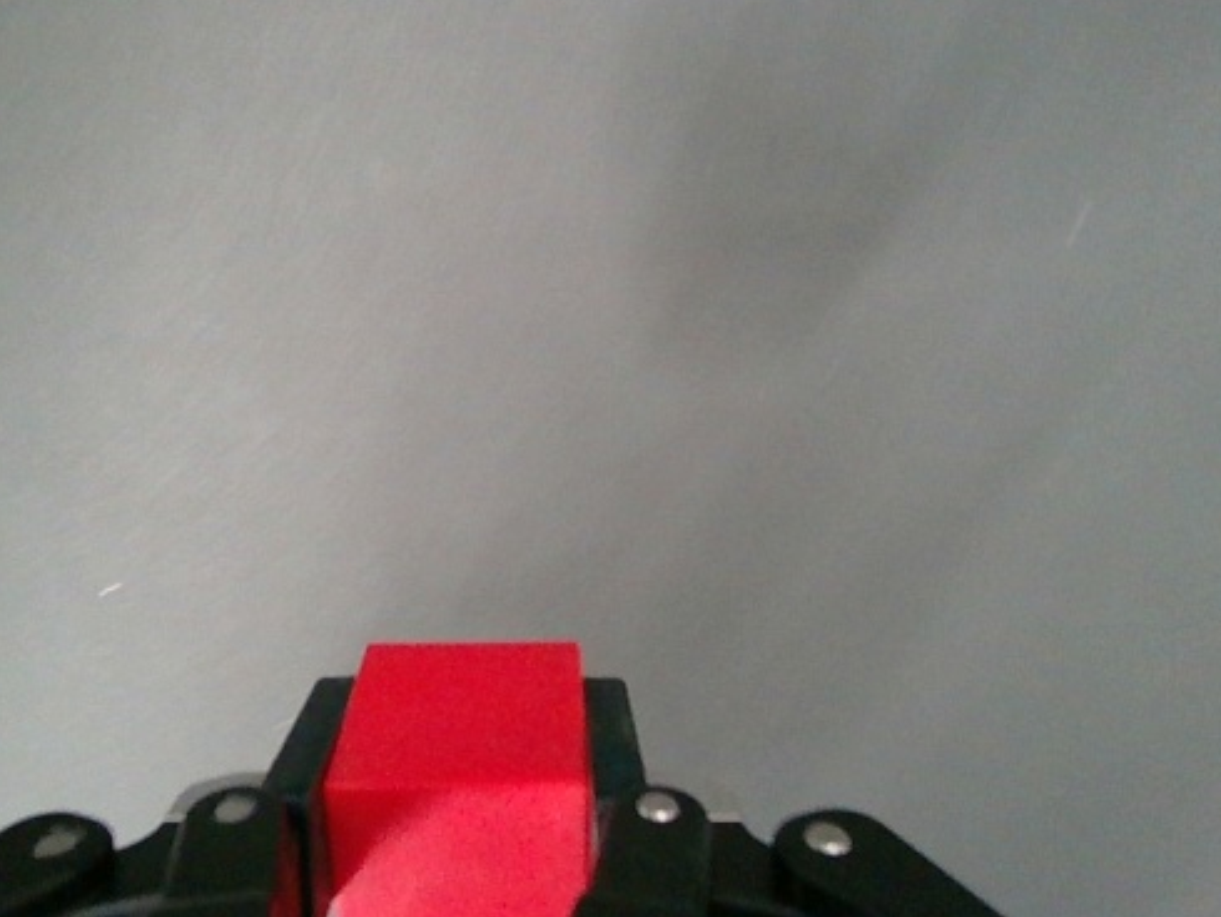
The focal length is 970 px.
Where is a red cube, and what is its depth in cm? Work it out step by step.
Pixel: (457, 816)
Endpoints: (325, 814), (594, 814)
Size in the image = 594 - 325 = 269 px
Actual size: about 3.4 cm
Distance = focal length * actual size / size in the image = 970 * 3.4 / 269 = 12.3 cm
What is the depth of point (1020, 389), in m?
0.264
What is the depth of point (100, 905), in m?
0.106
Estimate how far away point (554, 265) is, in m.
0.256
